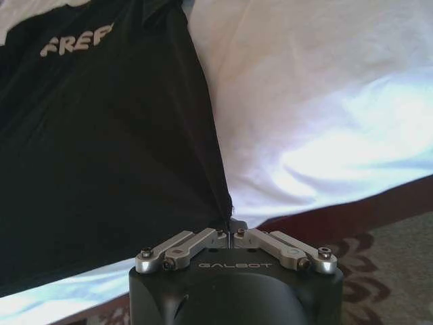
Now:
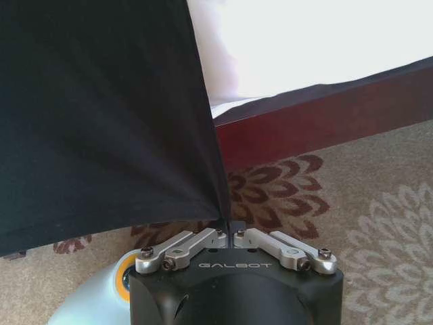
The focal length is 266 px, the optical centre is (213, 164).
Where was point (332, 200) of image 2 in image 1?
[392, 282]
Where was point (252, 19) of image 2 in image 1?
[275, 160]
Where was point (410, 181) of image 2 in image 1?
out of view
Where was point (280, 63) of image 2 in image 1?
[304, 191]
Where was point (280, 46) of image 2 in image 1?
[302, 178]
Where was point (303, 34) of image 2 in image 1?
[321, 167]
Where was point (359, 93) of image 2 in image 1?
hidden
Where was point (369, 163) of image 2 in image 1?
[427, 239]
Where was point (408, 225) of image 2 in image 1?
out of view
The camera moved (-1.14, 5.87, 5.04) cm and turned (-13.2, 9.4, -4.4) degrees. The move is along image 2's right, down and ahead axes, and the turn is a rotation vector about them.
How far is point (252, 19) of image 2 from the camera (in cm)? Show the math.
Same point in image 1: (275, 160)
Lens distortion: small
Corrected for the turn = (275, 160) rotated by (13.2, -9.4, 4.4) degrees = (234, 101)
Disparity in y = 101 − 19 = 82 px
Pixels from centre = 101 − 164 = -63 px
Depth = (focal length × move down − pixels from centre × move ahead) ÷ disparity = (266 × 5.87 − (-63) × 5.04) ÷ 82 = (1561.42 − (-317.52)) ÷ 82 = 1878.94 ÷ 82 = 22.9 cm
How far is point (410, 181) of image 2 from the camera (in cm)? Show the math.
Same point in image 1: out of view, so can't triangulate
Depth by eye ≈ 64.8 cm
